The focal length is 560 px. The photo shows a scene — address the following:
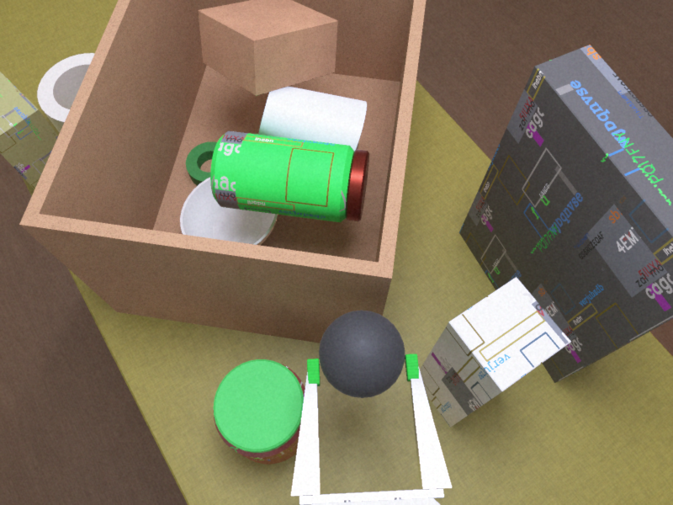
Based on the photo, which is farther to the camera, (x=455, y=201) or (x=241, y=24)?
(x=455, y=201)

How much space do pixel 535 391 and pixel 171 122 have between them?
1.757 feet

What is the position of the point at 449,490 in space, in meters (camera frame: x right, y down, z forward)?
(0.115, 0.242, 0.569)

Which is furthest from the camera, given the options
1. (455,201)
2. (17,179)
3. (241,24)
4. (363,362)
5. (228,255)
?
(17,179)

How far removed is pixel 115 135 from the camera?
560mm

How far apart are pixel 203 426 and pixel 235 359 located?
77mm

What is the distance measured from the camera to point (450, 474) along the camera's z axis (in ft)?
1.887

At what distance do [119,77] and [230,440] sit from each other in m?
0.364

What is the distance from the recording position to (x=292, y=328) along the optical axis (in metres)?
0.596

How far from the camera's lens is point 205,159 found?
0.726m

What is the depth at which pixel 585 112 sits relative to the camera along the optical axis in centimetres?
41.1

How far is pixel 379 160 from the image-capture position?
0.731m

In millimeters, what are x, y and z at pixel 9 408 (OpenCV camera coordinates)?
(-797, 381, 1361)

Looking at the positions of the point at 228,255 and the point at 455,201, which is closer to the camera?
the point at 228,255

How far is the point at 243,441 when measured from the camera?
1.592ft

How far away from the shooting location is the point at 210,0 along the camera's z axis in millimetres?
707

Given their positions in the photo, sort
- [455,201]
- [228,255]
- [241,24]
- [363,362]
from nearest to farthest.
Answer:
[363,362]
[228,255]
[241,24]
[455,201]

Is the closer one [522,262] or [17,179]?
[522,262]

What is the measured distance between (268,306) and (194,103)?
0.368 meters

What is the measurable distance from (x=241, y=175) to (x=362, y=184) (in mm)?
116

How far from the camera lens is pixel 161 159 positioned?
2.247 feet

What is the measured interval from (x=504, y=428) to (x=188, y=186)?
47.4 cm

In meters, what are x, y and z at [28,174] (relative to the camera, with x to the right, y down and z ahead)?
(-0.327, -0.083, 0.592)
